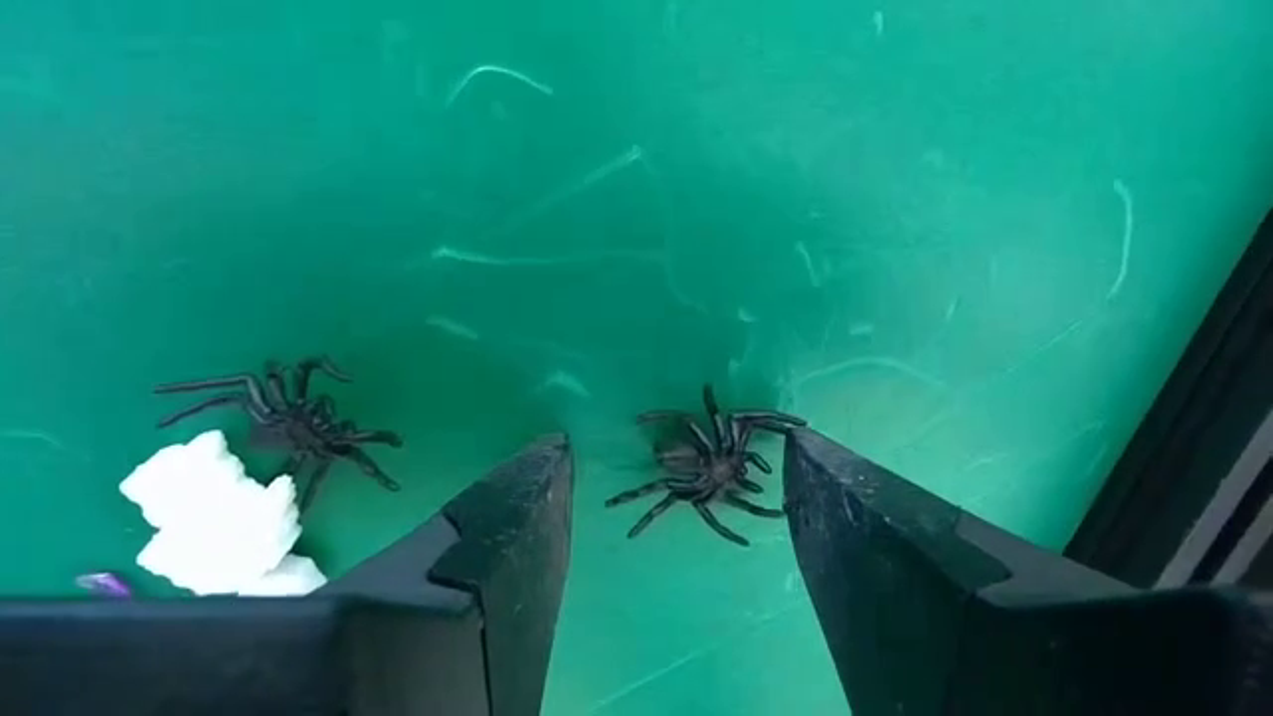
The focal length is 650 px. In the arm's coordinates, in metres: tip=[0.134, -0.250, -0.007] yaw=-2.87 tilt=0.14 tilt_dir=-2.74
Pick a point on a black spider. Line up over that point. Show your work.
Black spider: pixel (709, 472)
Where the gripper would land: (693, 457)
Error right in the image ≈ 0.003 m
Error up in the image ≈ -0.003 m
Image right, in the arm's axes = (cos(yaw), sin(yaw)) = (cos(-2.87), sin(-2.87)) = (-0.963, -0.268)
Image up, in the arm's axes = (-sin(yaw), cos(yaw)) = (0.268, -0.963)
Move = error right * image right + error up * image up = 0.003 * (-0.963, -0.268) + (-0.003) * (0.268, -0.963) = (-0.004, 0.002) m
New position = tip + move = (0.134, -0.250) + (-0.004, 0.002) = (0.130, -0.248) m
Distance to move = sqrt((-0.004)^2 + 0.002^2) = 0.004 m
Lined up before the move (within 0.02 m)? 0.004 < 0.02, so yes
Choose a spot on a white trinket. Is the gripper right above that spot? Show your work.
White trinket: pixel (209, 528)
Where the gripper would land: (693, 457)
Error right in the image ≈ -0.074 m
Error up in the image ≈ -0.001 m
Image right, in the arm's axes = (cos(yaw), sin(yaw)) = (cos(-2.87), sin(-2.87)) = (-0.963, -0.268)
Image up, in the arm's axes = (-sin(yaw), cos(yaw)) = (0.268, -0.963)
Move = error right * image right + error up * image up = -0.074 * (-0.963, -0.268) + (-0.001) * (0.268, -0.963) = (0.071, 0.021) m
New position = tip + move = (0.134, -0.250) + (0.071, 0.021) = (0.205, -0.229) m
Distance to move = sqrt(0.071^2 + 0.021^2) = 0.074 m
Lined up (within 0.02 m)? 0.074 >= 0.02, so no
